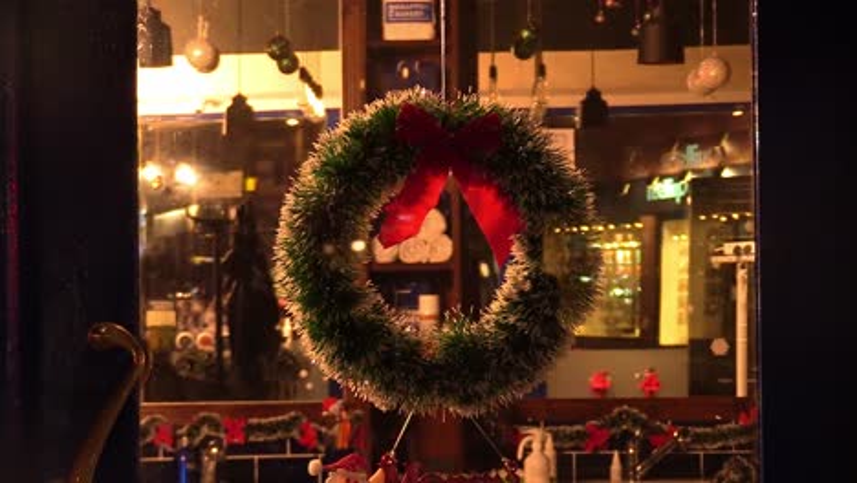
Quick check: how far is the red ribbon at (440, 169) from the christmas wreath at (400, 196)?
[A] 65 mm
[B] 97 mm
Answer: [A]
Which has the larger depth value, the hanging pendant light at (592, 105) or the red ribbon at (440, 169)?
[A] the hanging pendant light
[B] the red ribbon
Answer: [A]
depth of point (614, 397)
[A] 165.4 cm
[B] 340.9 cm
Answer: [B]
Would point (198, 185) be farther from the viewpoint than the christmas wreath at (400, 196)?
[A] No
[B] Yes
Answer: [B]
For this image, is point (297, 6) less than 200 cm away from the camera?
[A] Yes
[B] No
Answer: [B]
